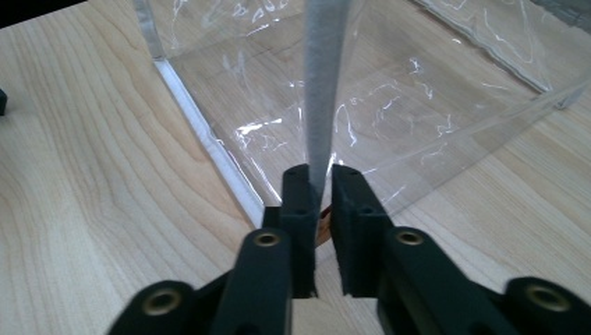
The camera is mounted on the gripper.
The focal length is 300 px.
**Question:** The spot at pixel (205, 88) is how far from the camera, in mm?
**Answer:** 227

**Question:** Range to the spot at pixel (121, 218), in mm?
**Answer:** 175

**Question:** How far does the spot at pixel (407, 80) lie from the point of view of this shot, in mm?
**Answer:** 238

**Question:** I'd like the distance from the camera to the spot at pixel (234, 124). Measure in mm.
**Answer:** 211

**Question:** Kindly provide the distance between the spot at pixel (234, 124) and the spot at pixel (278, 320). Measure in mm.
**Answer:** 176

